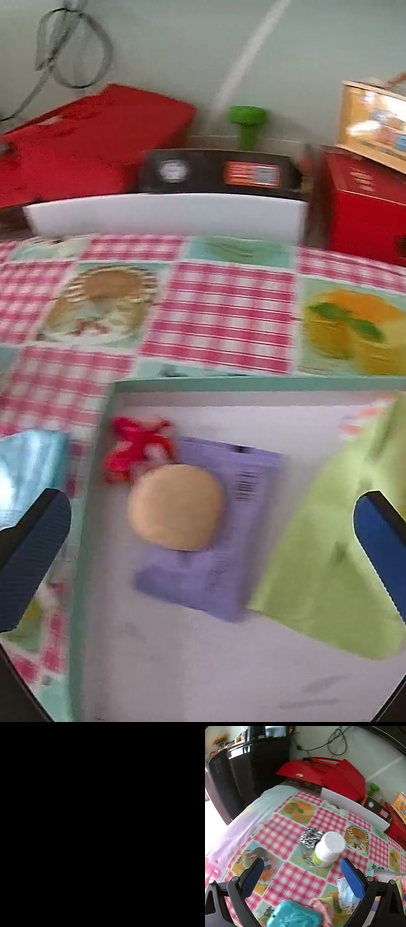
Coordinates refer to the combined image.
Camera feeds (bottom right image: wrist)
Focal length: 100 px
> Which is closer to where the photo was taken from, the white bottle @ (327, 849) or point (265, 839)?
white bottle @ (327, 849)
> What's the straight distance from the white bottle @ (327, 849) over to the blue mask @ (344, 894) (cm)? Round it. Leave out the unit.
15
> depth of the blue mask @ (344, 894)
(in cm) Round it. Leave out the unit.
18
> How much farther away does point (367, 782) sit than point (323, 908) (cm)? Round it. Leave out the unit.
40
